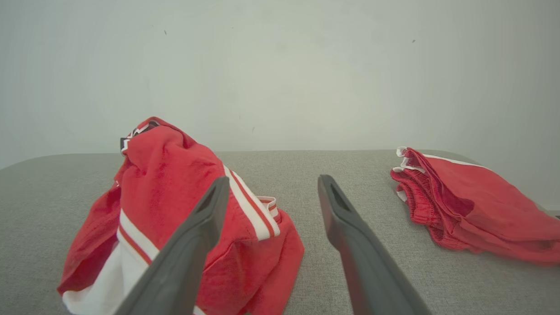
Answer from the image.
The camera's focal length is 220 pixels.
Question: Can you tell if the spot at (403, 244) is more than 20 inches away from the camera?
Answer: no

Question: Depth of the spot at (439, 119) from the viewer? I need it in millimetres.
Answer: ~558 millimetres

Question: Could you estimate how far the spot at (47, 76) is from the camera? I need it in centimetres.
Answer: ~61 centimetres

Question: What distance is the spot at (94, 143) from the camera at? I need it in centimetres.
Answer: ~68 centimetres

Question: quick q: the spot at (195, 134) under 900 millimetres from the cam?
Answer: yes

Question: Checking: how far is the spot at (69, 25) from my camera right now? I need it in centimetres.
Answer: ~56 centimetres

